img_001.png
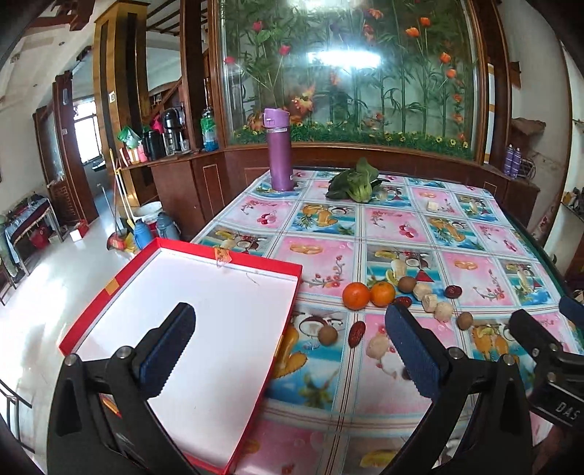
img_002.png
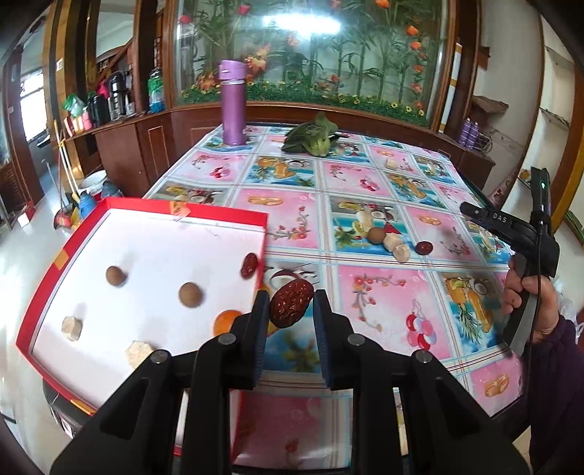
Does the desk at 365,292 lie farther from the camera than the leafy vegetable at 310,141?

no

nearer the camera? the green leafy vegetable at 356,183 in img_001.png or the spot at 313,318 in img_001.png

When the green leafy vegetable at 356,183 in img_001.png and the spot at 313,318 in img_001.png are compared by distance to the camera, the closer is the spot at 313,318 in img_001.png.

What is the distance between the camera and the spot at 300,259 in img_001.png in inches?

The spot at 300,259 in img_001.png sits 13.8 inches from the camera.

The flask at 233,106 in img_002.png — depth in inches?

The distance between the camera and the flask at 233,106 in img_002.png comes out to 17.9 inches.

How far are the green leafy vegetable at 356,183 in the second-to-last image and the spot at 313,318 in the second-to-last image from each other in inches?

Straight-line distance, the green leafy vegetable at 356,183 in the second-to-last image to the spot at 313,318 in the second-to-last image: 13.4 inches.

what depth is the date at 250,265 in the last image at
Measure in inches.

Along the camera's viewing axis, the date at 250,265 in the last image is 9.0 inches out.

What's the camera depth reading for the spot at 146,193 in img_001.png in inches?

From the look of it, the spot at 146,193 in img_001.png is 70.6 inches from the camera.

